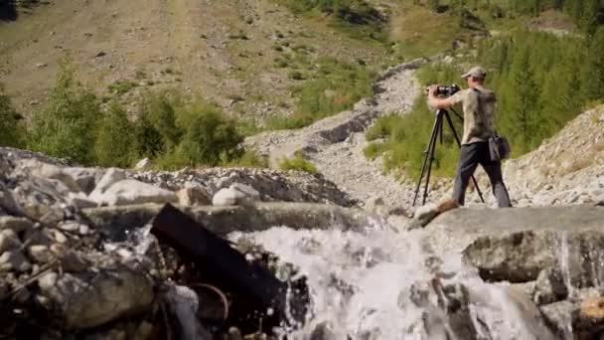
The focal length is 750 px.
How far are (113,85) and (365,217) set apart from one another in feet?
94.8

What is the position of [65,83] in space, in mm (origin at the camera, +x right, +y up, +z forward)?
(-5292, 1941, 16750)

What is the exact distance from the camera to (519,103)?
721 inches

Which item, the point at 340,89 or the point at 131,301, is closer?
the point at 131,301

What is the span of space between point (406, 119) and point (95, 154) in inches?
455

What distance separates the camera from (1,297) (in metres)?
4.12

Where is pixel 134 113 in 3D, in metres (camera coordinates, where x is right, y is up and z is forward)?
(-5.73, 1.92, 25.69)

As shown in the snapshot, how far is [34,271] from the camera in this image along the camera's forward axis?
4332mm

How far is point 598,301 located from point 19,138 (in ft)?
42.5

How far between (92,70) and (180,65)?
4287 millimetres

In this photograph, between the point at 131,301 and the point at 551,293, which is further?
the point at 551,293

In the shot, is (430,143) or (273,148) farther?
(273,148)

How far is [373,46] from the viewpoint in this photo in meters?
47.9

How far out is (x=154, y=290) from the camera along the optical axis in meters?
4.77

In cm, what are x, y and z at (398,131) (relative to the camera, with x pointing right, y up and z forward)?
(293, 116, 2267)

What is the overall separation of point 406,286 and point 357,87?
2836cm

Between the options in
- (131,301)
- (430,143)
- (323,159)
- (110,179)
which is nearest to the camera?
(131,301)

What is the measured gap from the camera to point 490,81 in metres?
25.3

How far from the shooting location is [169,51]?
132ft

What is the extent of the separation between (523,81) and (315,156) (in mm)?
6488

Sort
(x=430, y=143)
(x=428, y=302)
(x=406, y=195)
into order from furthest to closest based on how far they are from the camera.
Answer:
(x=406, y=195)
(x=430, y=143)
(x=428, y=302)

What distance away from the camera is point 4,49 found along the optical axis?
39.2 meters

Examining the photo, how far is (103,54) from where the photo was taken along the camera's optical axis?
130ft
